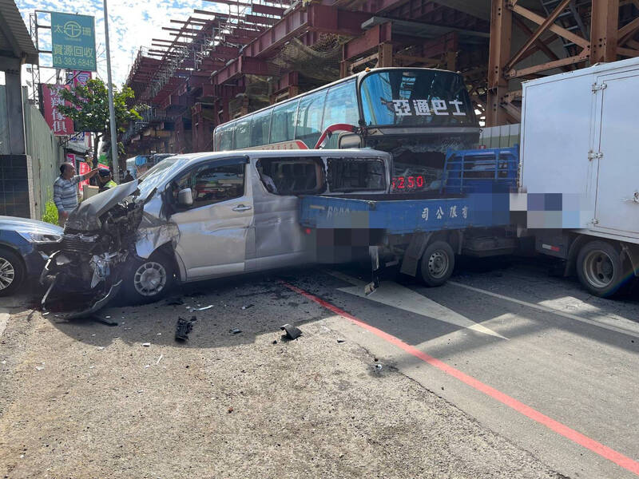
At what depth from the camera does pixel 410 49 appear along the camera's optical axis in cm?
2064

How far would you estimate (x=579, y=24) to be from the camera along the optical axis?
13148 mm

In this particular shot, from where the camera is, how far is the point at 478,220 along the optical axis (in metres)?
7.30

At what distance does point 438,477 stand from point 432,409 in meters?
0.80

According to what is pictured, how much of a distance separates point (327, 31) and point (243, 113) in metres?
12.9

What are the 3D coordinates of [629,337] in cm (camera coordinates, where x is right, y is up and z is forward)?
(321, -102, 516)

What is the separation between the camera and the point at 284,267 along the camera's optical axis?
26.1 feet

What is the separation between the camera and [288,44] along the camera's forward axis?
19469mm

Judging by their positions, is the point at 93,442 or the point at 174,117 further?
the point at 174,117

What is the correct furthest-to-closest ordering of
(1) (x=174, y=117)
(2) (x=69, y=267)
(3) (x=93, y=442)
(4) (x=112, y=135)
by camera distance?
(1) (x=174, y=117)
(4) (x=112, y=135)
(2) (x=69, y=267)
(3) (x=93, y=442)

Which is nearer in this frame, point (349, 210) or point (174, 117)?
point (349, 210)

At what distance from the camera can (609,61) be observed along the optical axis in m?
9.55

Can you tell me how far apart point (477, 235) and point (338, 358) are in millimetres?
3796

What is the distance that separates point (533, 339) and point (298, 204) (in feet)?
12.1

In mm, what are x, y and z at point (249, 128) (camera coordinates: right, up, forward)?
(-2347, 3716, 16703)

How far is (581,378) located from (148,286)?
4844mm

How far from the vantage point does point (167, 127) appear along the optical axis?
4441cm

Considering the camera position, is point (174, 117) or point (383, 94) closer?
point (383, 94)

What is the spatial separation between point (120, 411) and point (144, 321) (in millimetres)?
2123

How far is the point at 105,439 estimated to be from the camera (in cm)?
329

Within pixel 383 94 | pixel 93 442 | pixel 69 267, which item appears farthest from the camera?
pixel 383 94

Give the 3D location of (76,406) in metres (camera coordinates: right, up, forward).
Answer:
(-1.83, -1.26, 3.73)

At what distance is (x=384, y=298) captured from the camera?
21.6 ft
